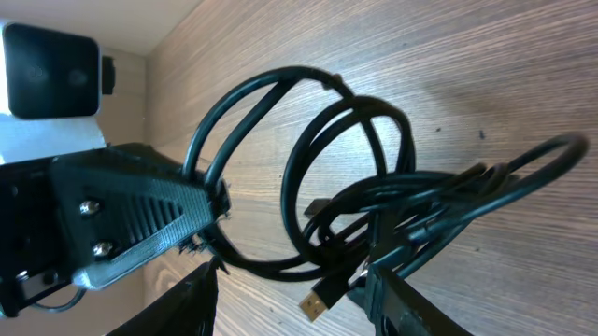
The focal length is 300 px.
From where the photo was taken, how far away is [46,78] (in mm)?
143

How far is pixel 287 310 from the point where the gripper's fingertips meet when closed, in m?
0.33

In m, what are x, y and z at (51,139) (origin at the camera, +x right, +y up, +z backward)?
(-0.123, 0.014, -0.151)

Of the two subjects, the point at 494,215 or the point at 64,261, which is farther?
the point at 494,215

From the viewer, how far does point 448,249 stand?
24.4 centimetres

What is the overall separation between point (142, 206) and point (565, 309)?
25.5cm

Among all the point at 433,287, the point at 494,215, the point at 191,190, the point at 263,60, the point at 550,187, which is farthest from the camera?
the point at 263,60

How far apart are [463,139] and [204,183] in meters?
0.20

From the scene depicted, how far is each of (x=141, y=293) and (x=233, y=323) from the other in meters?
0.52

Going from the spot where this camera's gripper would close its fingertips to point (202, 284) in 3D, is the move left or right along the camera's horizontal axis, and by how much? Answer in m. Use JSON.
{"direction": "left", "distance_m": 0.024}

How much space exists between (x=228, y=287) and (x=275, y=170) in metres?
0.23

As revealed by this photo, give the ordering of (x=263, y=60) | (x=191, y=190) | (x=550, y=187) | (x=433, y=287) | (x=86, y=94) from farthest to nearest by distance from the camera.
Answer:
(x=263, y=60), (x=433, y=287), (x=550, y=187), (x=86, y=94), (x=191, y=190)

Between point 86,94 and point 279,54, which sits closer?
point 86,94

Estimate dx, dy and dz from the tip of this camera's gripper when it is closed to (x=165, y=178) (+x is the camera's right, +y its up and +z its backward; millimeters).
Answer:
(-55, 30, -33)

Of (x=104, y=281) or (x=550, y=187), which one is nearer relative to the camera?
(x=104, y=281)

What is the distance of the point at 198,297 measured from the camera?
0.250 ft

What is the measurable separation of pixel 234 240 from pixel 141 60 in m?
0.67

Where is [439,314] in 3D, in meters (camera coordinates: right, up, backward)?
(0.030, -0.031, -0.063)

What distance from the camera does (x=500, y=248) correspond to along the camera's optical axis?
0.711 ft

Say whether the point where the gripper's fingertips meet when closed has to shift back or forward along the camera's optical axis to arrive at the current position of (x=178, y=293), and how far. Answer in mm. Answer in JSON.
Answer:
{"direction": "back", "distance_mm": 24}

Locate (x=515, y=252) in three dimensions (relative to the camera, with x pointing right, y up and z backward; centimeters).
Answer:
(15.4, -6.0, -21.0)

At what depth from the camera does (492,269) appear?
22.0 centimetres

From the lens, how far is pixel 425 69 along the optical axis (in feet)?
0.85

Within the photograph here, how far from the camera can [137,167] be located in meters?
0.13

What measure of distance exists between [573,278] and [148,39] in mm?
904

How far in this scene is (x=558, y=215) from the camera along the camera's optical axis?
0.19 metres

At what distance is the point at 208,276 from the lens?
0.09 m
